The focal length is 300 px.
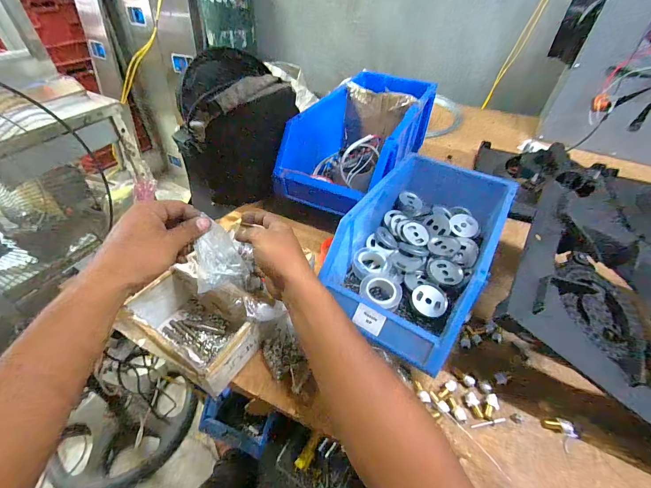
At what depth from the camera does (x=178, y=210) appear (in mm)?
339

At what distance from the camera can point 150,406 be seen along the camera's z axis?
3.495ft

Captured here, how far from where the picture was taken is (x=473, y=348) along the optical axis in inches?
16.44

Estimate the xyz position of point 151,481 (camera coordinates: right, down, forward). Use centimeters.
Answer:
(-54.4, 74.4, 95.0)

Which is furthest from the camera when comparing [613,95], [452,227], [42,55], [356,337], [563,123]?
[42,55]

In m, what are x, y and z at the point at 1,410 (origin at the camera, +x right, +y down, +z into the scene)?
(-0.244, 0.125, 0.229)

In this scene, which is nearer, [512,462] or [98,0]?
[512,462]

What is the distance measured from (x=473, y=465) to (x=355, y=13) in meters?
1.476

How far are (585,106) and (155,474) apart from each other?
64.98 inches

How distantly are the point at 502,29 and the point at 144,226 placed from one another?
4.146 feet

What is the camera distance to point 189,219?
1.139 ft

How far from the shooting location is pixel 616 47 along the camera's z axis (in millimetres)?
737

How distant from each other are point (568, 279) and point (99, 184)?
80.45 inches

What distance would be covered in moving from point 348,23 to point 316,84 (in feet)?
0.929

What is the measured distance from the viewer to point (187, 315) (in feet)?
1.462

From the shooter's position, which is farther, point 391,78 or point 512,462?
point 391,78

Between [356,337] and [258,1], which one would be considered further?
[258,1]

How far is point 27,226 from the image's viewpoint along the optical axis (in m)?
1.376

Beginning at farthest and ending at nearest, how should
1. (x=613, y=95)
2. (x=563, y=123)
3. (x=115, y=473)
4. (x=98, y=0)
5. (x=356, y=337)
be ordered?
(x=98, y=0) → (x=115, y=473) → (x=563, y=123) → (x=613, y=95) → (x=356, y=337)

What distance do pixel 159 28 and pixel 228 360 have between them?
1691 mm

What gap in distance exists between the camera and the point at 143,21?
1.552 m

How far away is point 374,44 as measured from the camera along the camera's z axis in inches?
50.12

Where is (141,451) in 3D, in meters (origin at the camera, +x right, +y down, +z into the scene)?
(-0.609, 0.685, 1.003)
